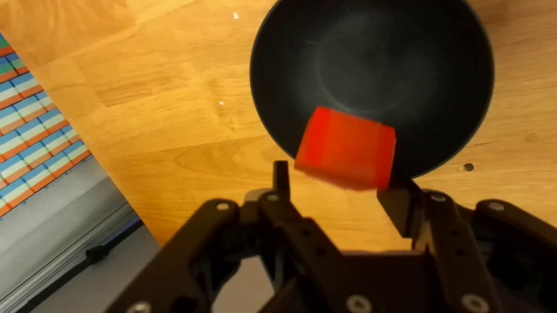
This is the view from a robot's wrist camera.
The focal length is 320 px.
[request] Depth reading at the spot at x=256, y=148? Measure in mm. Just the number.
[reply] 380
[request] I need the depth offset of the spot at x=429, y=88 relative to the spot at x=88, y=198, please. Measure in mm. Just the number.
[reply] -590
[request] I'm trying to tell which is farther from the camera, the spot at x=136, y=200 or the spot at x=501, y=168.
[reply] spot at x=136, y=200
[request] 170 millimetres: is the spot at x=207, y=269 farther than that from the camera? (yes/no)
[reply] No
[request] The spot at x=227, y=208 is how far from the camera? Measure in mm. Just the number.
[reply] 115
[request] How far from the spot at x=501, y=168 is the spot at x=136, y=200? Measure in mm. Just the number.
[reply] 511
